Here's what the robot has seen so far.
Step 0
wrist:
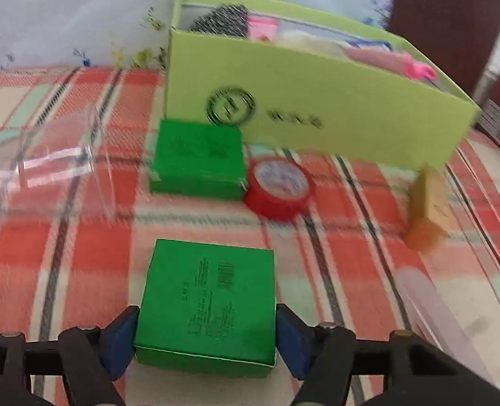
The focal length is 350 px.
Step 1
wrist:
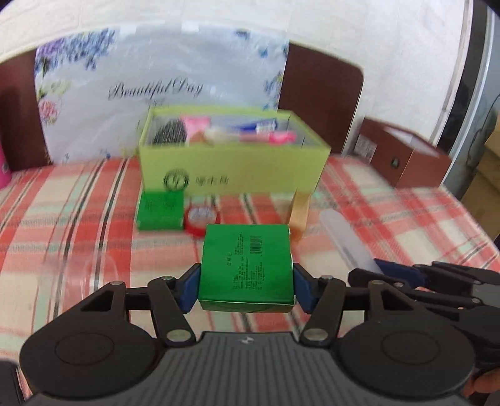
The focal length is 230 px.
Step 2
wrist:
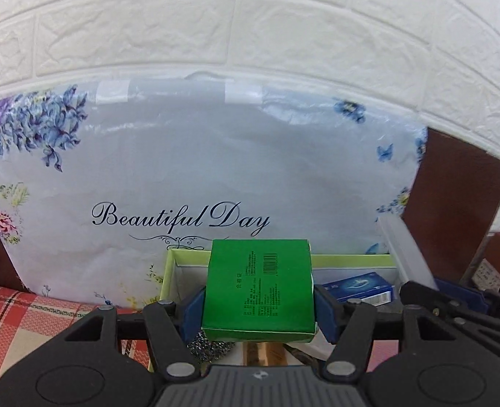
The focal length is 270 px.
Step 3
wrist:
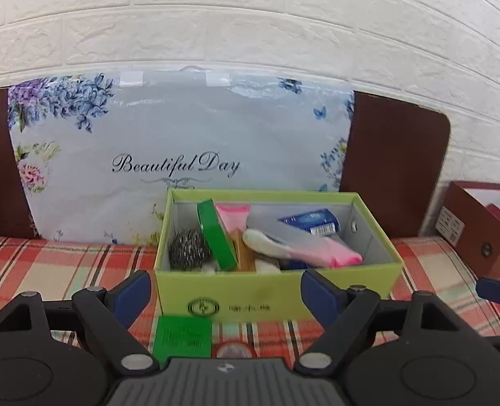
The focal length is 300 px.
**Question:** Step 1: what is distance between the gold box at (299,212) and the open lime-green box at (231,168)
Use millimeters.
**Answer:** 111 mm

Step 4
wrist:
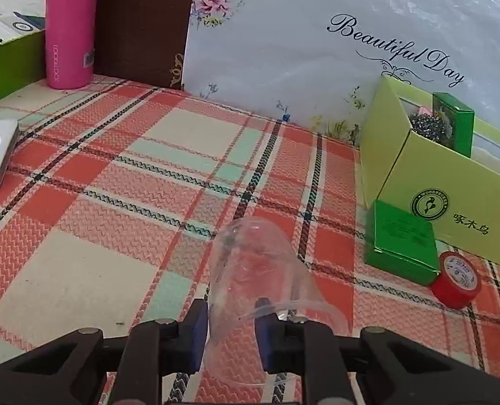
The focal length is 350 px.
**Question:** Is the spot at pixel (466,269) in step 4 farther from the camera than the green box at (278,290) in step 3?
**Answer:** no

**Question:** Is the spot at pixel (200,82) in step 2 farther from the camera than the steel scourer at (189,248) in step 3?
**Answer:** no

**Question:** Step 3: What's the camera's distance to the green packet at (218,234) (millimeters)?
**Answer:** 307 mm

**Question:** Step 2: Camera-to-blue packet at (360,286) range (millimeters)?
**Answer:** 268 mm

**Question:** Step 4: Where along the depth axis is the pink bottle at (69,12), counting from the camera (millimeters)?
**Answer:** 319 mm

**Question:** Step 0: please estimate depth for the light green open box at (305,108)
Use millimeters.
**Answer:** 252 mm

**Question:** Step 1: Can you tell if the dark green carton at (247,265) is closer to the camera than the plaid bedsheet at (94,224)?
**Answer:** yes

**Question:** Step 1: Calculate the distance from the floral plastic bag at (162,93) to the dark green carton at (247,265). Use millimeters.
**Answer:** 356 mm

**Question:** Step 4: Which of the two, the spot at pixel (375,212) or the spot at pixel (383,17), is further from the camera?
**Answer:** the spot at pixel (383,17)

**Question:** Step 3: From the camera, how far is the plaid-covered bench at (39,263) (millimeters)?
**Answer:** 361 mm

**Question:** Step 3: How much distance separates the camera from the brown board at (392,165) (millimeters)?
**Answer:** 441 mm

